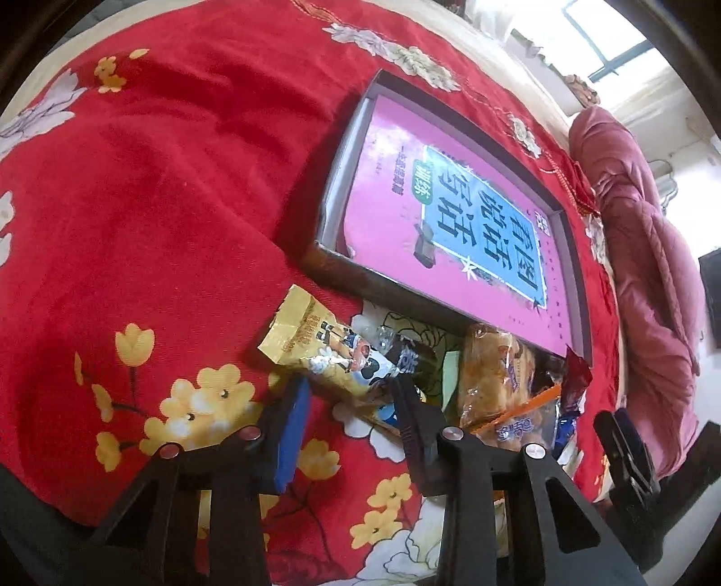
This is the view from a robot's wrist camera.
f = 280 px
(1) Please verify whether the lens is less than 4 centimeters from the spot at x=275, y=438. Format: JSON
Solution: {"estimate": false}
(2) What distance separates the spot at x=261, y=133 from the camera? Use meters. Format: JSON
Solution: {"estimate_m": 0.149}
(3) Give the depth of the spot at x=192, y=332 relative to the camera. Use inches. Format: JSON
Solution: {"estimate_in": 4.0}
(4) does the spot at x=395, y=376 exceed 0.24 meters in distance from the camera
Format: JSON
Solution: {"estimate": false}
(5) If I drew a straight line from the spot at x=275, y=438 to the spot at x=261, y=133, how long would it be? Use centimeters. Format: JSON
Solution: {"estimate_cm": 17.5}
